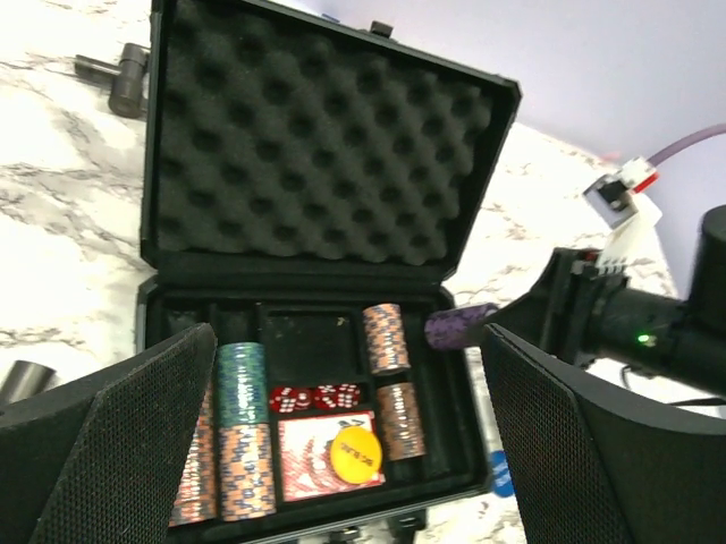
Say whether the yellow button is less than 20 in from the pincer tips. Yes.
